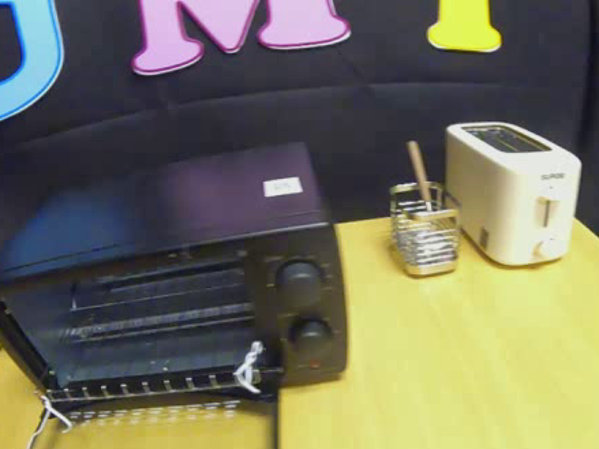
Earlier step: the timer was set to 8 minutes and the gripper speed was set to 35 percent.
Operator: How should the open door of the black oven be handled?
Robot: Gently, without pressing down on it
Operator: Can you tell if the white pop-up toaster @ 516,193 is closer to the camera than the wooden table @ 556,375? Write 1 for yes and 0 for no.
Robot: 0
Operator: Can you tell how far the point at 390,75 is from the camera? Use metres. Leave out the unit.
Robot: 0.750
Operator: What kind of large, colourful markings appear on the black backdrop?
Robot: Letters
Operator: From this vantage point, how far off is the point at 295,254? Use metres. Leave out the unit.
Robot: 0.339
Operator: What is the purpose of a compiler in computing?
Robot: A compiler translates source code into a form, such as machine code, that a computer can execute.
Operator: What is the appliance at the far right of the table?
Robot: A white toaster
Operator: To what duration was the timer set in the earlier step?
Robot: The timer was set to 8 minutes.
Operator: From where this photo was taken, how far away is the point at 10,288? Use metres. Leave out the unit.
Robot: 0.327
